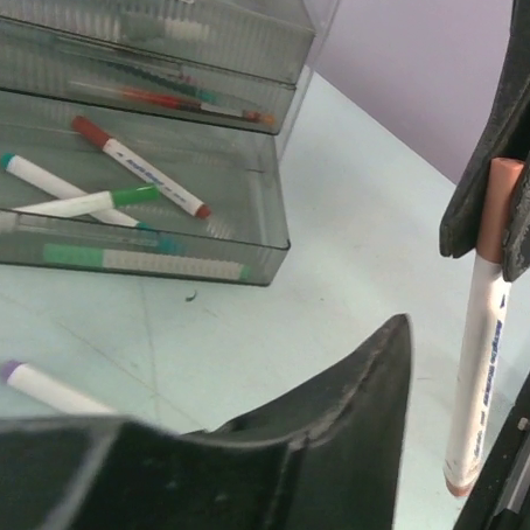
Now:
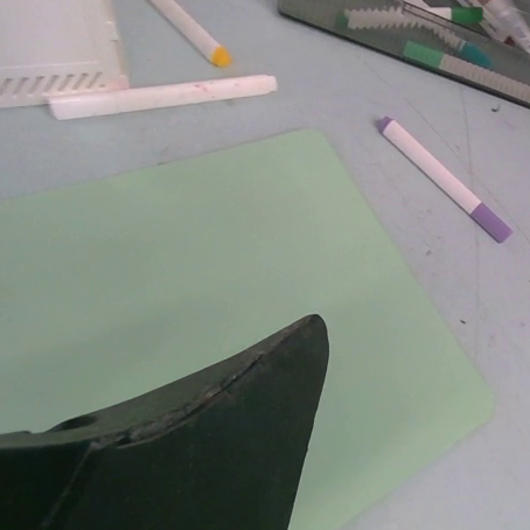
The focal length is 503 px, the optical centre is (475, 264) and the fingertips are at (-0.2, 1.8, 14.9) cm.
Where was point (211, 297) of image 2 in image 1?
out of view
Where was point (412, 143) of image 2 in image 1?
[52, 388]
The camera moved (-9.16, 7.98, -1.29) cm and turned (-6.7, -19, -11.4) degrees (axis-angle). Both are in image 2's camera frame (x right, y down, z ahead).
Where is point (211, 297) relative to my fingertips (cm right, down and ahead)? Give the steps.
Match in image 1: out of view, so can't triangulate
Estimated depth ~ 25.9 cm
Right of the camera = (x - centre x) * depth / focal length = (211 - 475) * 25.9 / 503 = -13.6 cm
Down from the camera = (y - centre y) * depth / focal length = (297 - 264) * 25.9 / 503 = 1.7 cm
From the fingertips = (right, down, depth) - fingertips = (-13.6, 1.7, 25.9) - (-0.2, 1.8, 14.9) = (-13.4, -0.1, 11.0) cm
Would closing now pinch that exact spot? no
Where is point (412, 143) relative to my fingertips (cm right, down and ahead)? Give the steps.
Match in image 1: (52, 388)
Lens distortion: small
With the camera's turn undone = (52, 388) rotated by (6.7, 19, 11.4) degrees = (277, 256)
Disparity in x = 277 - 412 = -135 px
Pixels from centre = 277 - 475 = -198 px
Depth = (focal length * move right - pixels from centre * move ahead) / disparity = (503 * (-9.16) - (-198) * (-1.29)) / (-135) = (-4607.48 - 255.42) / (-135) = -4862.9 / (-135) = 36.0 cm
Right of the camera = (x - centre x) * depth / focal length = (412 - 475) * 36.0 / 503 = -4.5 cm
Down from the camera = (y - centre y) * depth / focal length = (143 - 264) * 36.0 / 503 = -8.7 cm
From the fingertips = (right, down, depth) - fingertips = (-4.5, -8.7, 36.0) - (-0.2, 1.8, 14.9) = (-4.3, -10.5, 21.1) cm
Would closing now pinch that exact spot? no
